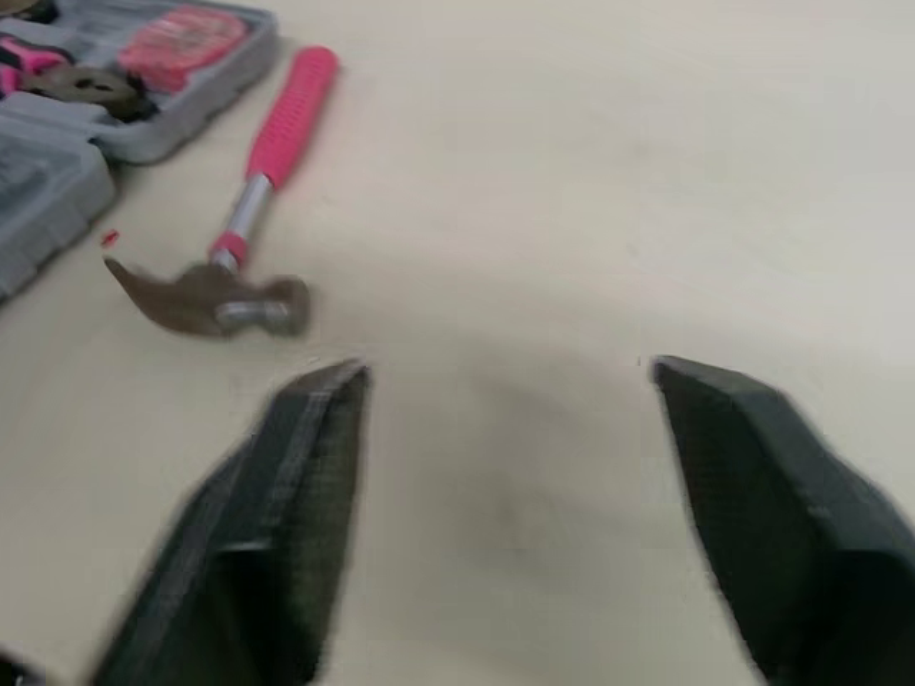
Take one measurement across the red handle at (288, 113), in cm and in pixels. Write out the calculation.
True size ≈ 1.9 cm
Edge pixels: (274, 107), (314, 126)
Apparent size = sqrt((314 - 274)^2 + (126 - 107)^2) = 44 px
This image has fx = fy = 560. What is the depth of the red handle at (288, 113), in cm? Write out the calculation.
Distance from the camera = focal length * true size / apparent size = 560 * 1.9 / 44 = 24.2 cm
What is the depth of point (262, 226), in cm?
21.4
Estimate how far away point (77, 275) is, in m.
0.201
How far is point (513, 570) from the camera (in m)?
0.113
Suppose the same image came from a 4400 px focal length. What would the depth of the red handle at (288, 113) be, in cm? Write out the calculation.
Distance from the camera = focal length * true size / apparent size = 4400 * 1.9 / 44 = 190.0 cm
